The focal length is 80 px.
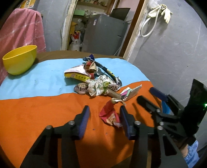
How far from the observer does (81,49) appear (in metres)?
1.414

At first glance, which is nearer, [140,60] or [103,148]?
[103,148]

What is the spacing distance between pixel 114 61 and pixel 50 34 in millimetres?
584

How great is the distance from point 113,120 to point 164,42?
0.866 metres

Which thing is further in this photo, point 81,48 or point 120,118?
point 81,48

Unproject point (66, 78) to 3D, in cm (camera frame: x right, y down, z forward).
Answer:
(-9.4, -2.3, 18.4)

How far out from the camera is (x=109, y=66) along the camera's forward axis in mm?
274

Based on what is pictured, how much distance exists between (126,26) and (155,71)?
0.829 m

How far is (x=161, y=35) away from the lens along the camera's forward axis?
1.703ft

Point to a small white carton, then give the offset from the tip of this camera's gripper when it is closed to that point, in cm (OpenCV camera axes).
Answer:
(130, 93), offset (5.4, -2.3, 2.2)

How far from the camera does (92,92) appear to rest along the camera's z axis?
6.06 inches

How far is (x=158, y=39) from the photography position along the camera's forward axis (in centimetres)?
56.9

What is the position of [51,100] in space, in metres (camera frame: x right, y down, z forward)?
(-0.098, 0.025, 0.123)

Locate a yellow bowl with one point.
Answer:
(19, 59)

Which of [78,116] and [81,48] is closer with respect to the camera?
[78,116]

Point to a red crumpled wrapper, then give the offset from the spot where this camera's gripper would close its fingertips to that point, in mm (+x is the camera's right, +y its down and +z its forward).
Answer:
(110, 114), offset (10, 9, -12)

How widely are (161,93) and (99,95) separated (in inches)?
6.35

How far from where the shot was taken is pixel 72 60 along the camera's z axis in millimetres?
240

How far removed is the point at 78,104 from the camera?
0.132 metres

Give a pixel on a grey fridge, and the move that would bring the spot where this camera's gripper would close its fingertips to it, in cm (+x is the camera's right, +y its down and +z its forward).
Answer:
(103, 37), offset (-0.6, -73.6, 83.8)

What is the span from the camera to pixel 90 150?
8.1cm
